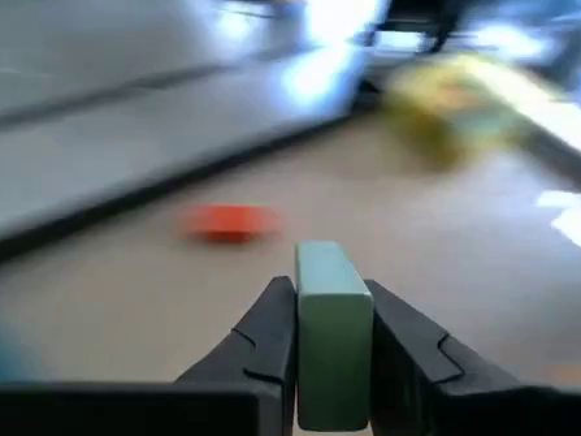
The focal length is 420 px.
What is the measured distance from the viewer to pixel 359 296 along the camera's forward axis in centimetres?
8.1

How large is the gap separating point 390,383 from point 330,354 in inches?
0.53

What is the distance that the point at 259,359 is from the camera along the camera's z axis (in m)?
0.064

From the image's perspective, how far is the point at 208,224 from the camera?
346 mm

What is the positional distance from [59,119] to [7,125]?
175 millimetres

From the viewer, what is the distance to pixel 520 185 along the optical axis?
537 mm

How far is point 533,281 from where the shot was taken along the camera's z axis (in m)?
0.429

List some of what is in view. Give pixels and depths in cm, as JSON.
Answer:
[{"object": "pale green block", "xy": [332, 331], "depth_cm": 8.1}]

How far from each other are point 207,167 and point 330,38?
8.320 ft

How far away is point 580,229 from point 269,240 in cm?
38.4

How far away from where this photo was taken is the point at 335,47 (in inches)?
101.93

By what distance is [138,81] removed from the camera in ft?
6.068

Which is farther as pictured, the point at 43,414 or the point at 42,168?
the point at 42,168

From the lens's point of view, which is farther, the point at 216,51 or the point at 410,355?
the point at 216,51

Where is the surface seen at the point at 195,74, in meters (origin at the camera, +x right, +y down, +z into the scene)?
(-0.454, -0.680, 1.999)

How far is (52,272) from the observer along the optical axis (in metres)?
0.299

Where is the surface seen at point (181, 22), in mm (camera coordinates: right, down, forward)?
(-602, -1070, 2302)

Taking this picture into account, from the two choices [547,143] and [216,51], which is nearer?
[547,143]
